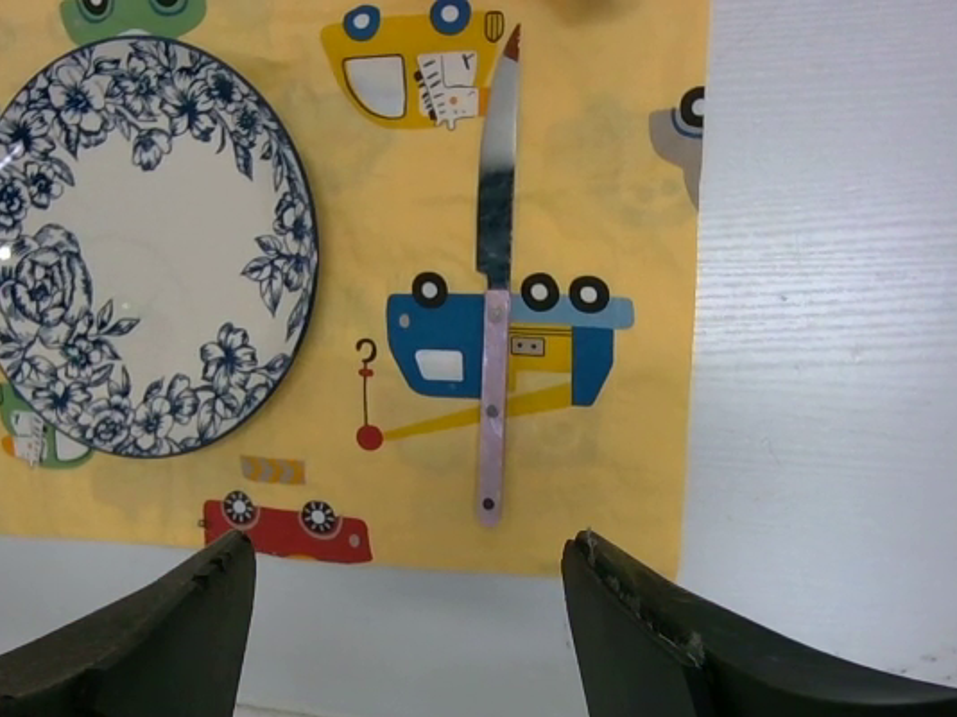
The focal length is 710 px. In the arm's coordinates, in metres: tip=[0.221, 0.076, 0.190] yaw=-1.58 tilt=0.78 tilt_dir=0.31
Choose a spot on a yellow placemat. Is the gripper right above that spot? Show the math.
Yellow placemat: pixel (610, 129)
Spot straight below the gripper: (533, 439)
Error right in the picture ≈ 0.034 m
Error up in the picture ≈ 0.139 m
Picture right, in the arm's axes = (cos(yaw), sin(yaw)) = (cos(-1.58), sin(-1.58)) = (-0.009, -1.000)
Picture up, in the arm's axes = (-sin(yaw), cos(yaw)) = (1.000, -0.009)
Move = error right × picture right + error up × picture up = 0.034 × (-0.009, -1.000) + 0.139 × (1.000, -0.009) = (0.139, -0.035) m
Target = tip + move = (0.221, 0.076) + (0.139, -0.035) = (0.360, 0.041) m
Distance to move = √(0.139² + (-0.035)²) = 0.143 m
Lined up (within 0.02 m)? 0.143 ≥ 0.02, so no
